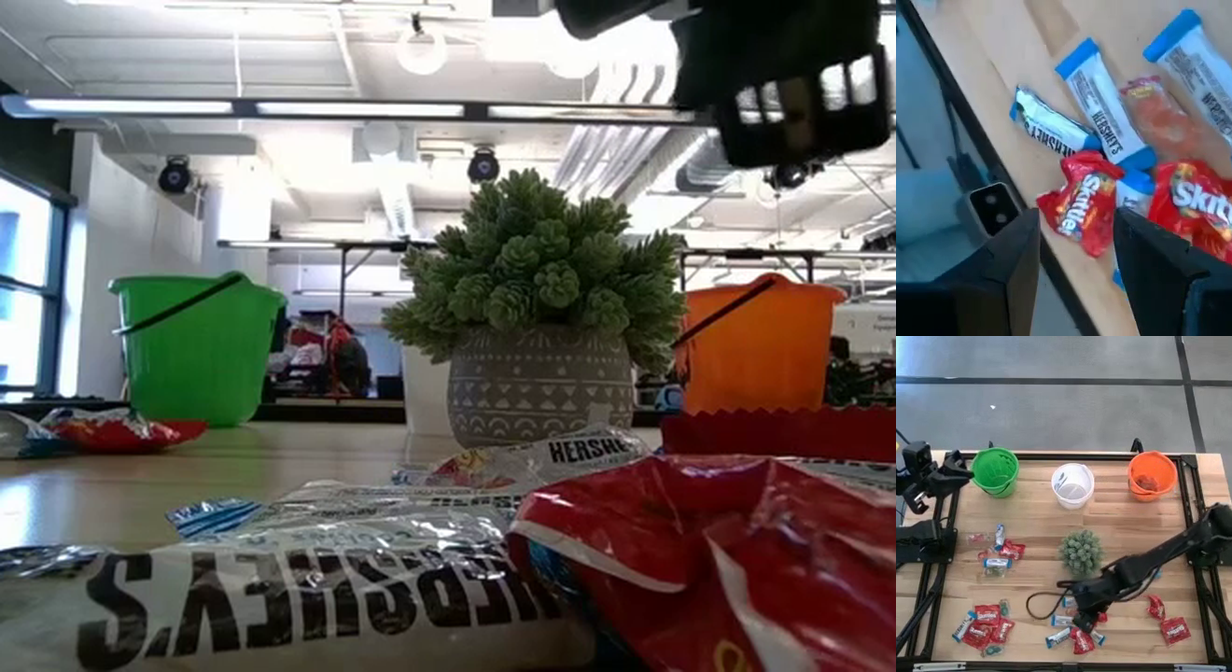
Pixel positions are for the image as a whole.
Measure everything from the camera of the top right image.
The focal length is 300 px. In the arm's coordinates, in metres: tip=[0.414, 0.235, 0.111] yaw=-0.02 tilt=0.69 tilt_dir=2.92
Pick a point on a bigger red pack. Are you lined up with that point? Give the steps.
Bigger red pack: pixel (1228, 212)
Spot straight below the gripper: (1169, 173)
Gap right in the picture ≈ 0.033 m
Gap up in the picture ≈ -0.018 m
Picture right, in the arm's axes = (cos(yaw), sin(yaw)) = (cos(-0.02), sin(-0.02)) = (1.000, -0.020)
Picture up, in the arm's axes = (-sin(yaw), cos(yaw)) = (0.020, 1.000)
Move = gap right × picture right + gap up × picture up = 0.033 × (1.000, -0.020) + (-0.018) × (0.020, 1.000) = (0.033, -0.019) m
New position = tip + move = (0.414, 0.235) + (0.033, -0.019) = (0.447, 0.216) m
Distance to move = √(0.033² + (-0.019)²) = 0.038 m
Lined up (within 0.02 m)? 0.038 ≥ 0.02, so no
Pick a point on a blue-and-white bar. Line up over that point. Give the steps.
Blue-and-white bar: pixel (1098, 111)
Spot straight below the gripper: (1169, 173)
Gap right in the picture ≈ -0.055 m
Gap up in the picture ≈ 0.033 m
Picture right, in the arm's axes = (cos(yaw), sin(yaw)) = (cos(-0.02), sin(-0.02)) = (1.000, -0.020)
Picture up, in the arm's axes = (-sin(yaw), cos(yaw)) = (0.020, 1.000)
Move = gap right × picture right + gap up × picture up = -0.055 × (1.000, -0.020) + 0.033 × (0.020, 1.000) = (-0.054, 0.034) m
New position = tip + move = (0.414, 0.235) + (-0.054, 0.034) = (0.360, 0.269) m
Distance to move = √((-0.054)² + 0.034²) = 0.064 m
Already lined up (within 0.02 m)? 0.064 ≥ 0.02, so no
